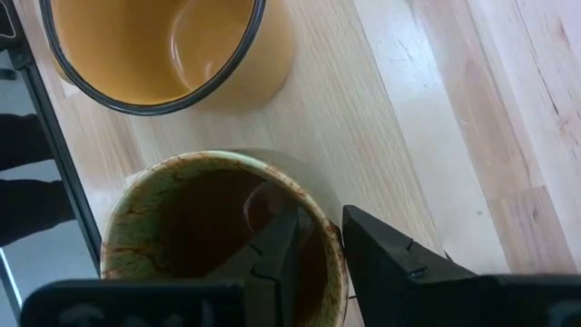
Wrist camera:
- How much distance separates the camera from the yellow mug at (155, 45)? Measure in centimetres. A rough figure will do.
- Roughly 20 cm from the viewpoint.
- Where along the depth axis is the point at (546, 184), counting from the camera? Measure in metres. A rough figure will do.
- 0.22 m.
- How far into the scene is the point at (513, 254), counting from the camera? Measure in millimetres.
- The point at (513, 254) sits about 232 mm away.
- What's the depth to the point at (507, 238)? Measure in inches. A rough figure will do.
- Looks like 9 in.
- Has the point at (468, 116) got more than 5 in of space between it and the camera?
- Yes
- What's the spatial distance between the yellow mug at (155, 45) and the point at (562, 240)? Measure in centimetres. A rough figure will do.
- They're about 34 cm apart.
